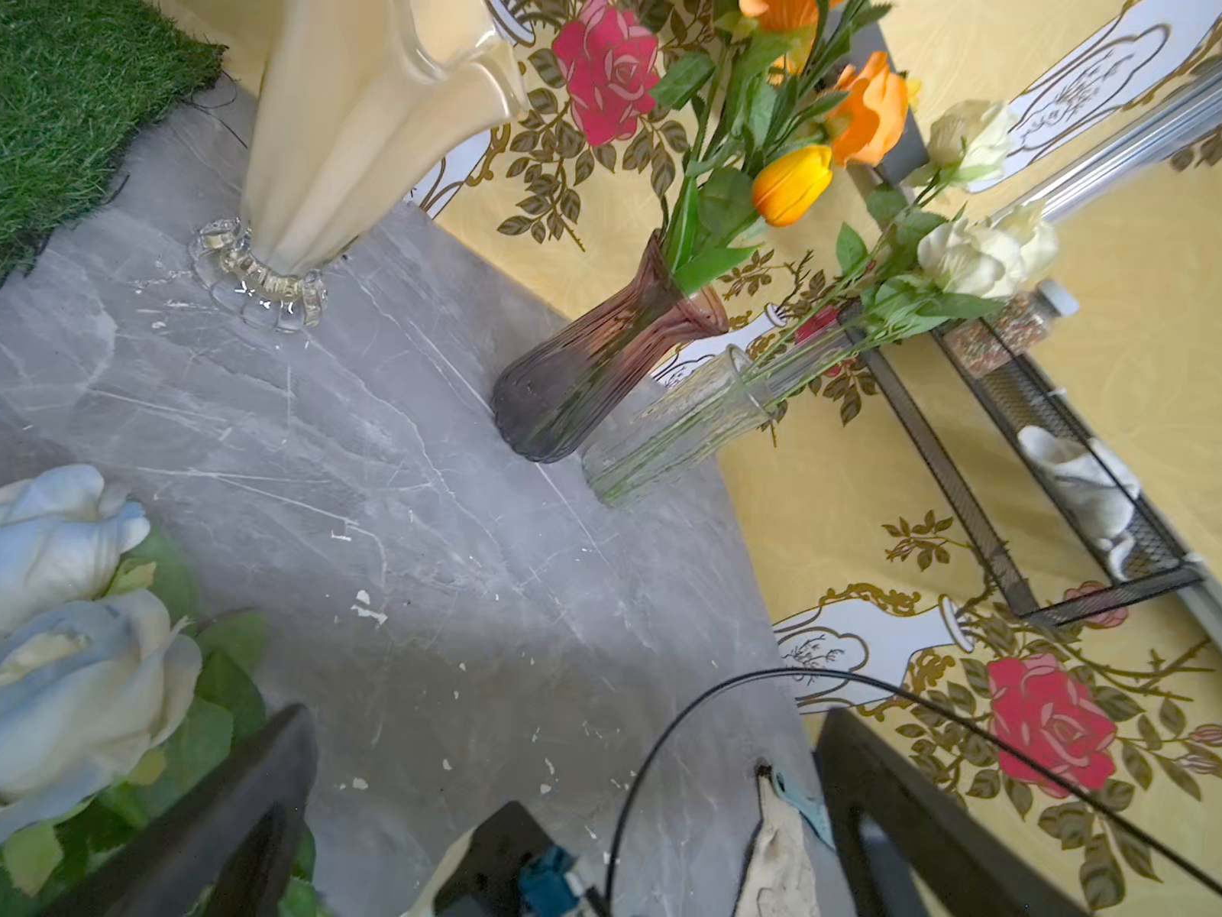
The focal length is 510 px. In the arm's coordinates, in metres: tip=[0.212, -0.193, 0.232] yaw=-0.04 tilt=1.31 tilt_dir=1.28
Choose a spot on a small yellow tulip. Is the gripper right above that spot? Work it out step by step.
Small yellow tulip: pixel (795, 179)
Going straight down, the gripper lands at: (191, 855)
Error right in the image: about 0.110 m
Error up in the image: about 0.279 m
Image right, in the arm's axes = (cos(yaw), sin(yaw)) = (cos(-0.04), sin(-0.04)) = (0.999, -0.040)
Image up, in the arm's axes = (-sin(yaw), cos(yaw)) = (0.040, 0.999)
Move = error right * image right + error up * image up = 0.110 * (0.999, -0.040) + 0.279 * (0.040, 0.999) = (0.121, 0.274) m
Target = tip + move = (0.212, -0.193) + (0.121, 0.274) = (0.333, 0.081) m
Distance to move = sqrt(0.121^2 + 0.274^2) = 0.300 m
Lined up (within 0.02 m)? 0.300 >= 0.02, so no
